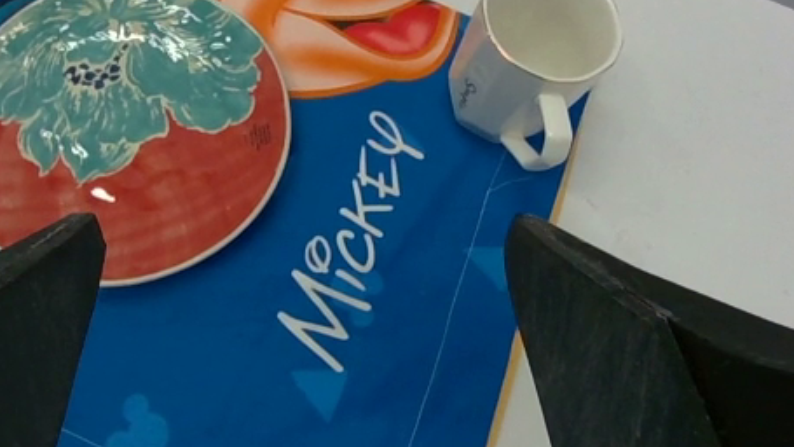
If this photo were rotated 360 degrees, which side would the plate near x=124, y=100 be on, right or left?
Left
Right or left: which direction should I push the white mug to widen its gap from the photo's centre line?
Right
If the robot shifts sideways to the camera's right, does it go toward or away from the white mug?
Toward
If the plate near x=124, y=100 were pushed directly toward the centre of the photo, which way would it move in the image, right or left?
Right
